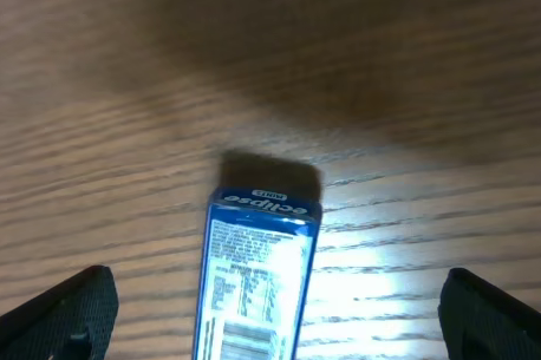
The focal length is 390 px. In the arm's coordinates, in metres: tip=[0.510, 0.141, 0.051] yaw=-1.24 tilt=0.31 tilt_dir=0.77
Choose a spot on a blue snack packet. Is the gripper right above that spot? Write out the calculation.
Blue snack packet: at (262, 222)
Spot straight below the gripper: (285, 236)
Error right in the image ≈ -0.008 m
Error up in the image ≈ 0.004 m
Image right, in the arm's axes = (cos(yaw), sin(yaw)) = (cos(-1.24), sin(-1.24)) = (0.325, -0.946)
Image up, in the arm's axes = (-sin(yaw), cos(yaw)) = (0.946, 0.325)
Move = error right × image right + error up × image up = -0.008 × (0.325, -0.946) + 0.004 × (0.946, 0.325) = (0.001, 0.009) m
Goal = tip + move = (0.510, 0.141) + (0.001, 0.009) = (0.511, 0.150) m
Distance to move = √(0.001² + 0.009²) = 0.009 m
Lined up (within 0.02 m)? 0.009 < 0.02, so yes
